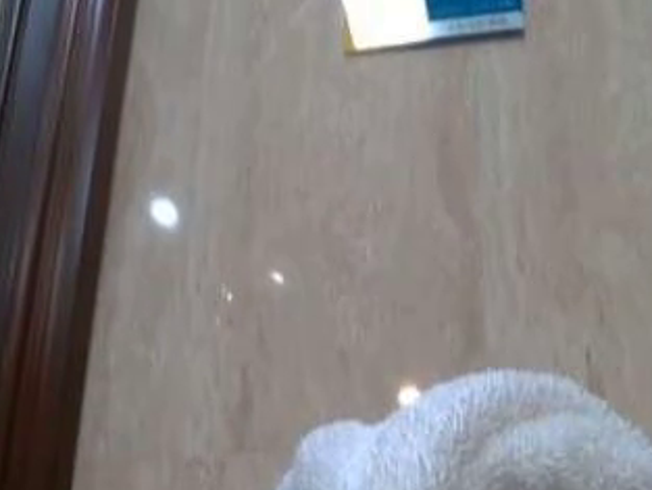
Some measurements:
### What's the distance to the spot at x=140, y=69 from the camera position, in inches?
18.3 in

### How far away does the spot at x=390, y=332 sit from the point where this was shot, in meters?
0.351 m

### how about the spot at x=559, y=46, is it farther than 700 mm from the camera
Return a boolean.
false

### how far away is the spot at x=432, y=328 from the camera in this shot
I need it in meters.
0.346 m

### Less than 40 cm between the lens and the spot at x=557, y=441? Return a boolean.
true

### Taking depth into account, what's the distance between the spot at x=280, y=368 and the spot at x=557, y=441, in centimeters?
22.0 cm

